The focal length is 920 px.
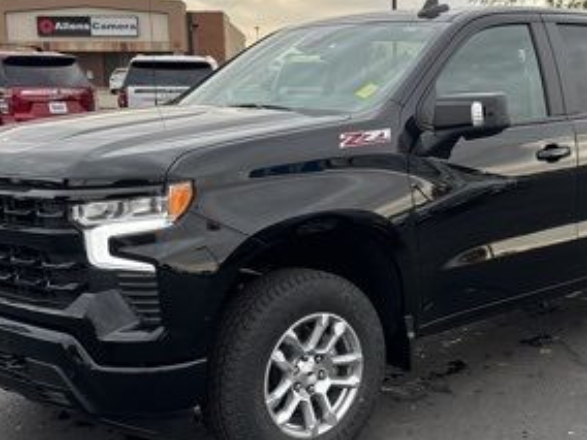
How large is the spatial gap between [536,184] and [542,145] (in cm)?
20

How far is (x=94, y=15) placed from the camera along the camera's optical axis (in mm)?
55482

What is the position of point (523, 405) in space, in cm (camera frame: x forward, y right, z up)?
(435, 111, -90)

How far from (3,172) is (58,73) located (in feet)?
36.6

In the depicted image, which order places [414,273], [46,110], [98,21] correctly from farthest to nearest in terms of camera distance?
[98,21] > [46,110] > [414,273]

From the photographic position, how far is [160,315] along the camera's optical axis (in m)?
3.27

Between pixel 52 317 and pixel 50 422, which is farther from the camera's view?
pixel 50 422

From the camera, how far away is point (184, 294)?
3287mm

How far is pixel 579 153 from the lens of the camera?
4.60 m

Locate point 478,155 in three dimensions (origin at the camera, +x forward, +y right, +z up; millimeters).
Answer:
(4134, 837, 290)

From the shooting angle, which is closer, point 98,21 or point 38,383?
point 38,383

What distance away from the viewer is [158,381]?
130 inches

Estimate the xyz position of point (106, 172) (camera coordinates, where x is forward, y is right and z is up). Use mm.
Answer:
(3274, -640, 162)

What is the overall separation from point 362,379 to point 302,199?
2.67 feet

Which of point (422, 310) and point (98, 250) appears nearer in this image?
point (98, 250)

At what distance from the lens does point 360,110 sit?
3941mm

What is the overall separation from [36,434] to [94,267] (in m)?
1.30

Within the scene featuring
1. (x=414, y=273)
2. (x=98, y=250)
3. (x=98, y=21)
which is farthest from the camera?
(x=98, y=21)

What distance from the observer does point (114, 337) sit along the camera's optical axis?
3.24 m

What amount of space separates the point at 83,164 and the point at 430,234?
149 centimetres

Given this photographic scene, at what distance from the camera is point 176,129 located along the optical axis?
379 centimetres

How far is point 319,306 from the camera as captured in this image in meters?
3.60

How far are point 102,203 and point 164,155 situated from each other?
0.27 meters
